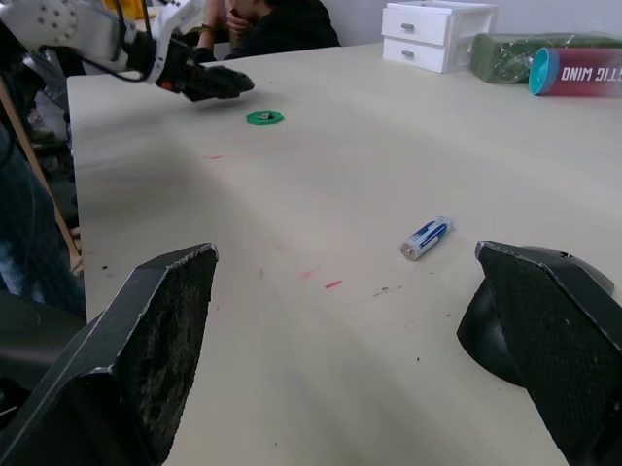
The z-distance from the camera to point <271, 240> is 27.6 cm.
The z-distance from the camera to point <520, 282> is 8.3 cm.
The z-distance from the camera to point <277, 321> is 21.3 cm.
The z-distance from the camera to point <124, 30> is 42.6 cm.
